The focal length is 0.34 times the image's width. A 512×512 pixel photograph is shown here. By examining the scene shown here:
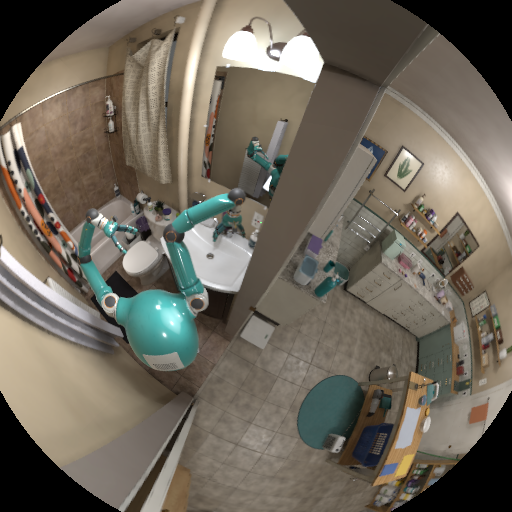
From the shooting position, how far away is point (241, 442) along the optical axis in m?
1.017

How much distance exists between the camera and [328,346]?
73.90 inches

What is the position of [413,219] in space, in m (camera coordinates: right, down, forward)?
(2.082, -0.482, 1.600)

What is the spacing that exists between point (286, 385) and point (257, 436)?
68.0cm

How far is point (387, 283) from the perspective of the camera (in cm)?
188.9

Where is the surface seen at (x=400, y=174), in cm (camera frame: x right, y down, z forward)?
(169.6, -95.7, 138.6)

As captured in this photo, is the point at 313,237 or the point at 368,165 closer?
the point at 368,165

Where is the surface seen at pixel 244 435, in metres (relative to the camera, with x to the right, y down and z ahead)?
(-0.115, 1.801, 1.078)

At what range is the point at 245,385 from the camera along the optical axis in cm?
143.8

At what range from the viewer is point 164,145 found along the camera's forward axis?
1.039 m

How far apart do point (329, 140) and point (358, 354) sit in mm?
2589

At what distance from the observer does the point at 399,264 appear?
1841 millimetres

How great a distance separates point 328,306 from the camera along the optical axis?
2.237 meters

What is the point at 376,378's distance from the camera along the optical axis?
1521mm

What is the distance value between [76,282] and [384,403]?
4.042 m

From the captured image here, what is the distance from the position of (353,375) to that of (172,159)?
10.242 ft

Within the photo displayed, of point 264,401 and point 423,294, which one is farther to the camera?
point 423,294

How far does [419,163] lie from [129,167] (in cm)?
339.1

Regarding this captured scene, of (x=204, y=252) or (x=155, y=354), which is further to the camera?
(x=204, y=252)

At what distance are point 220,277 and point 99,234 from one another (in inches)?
91.96

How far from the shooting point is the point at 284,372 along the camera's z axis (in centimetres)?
159.9

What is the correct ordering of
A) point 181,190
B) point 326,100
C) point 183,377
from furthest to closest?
point 183,377 > point 181,190 > point 326,100

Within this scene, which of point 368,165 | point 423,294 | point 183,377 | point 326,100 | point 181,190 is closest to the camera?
point 326,100
